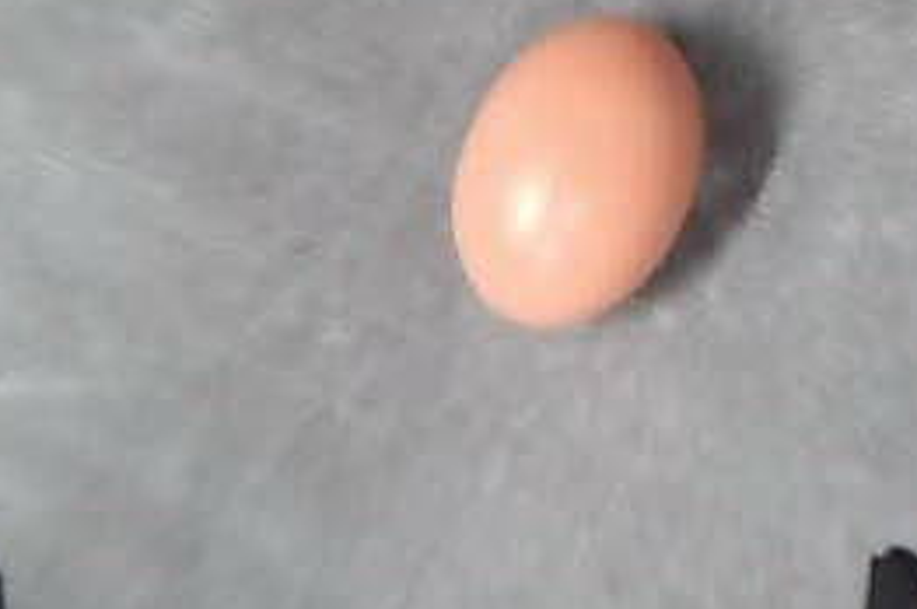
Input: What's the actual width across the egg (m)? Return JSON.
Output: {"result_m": 0.043}
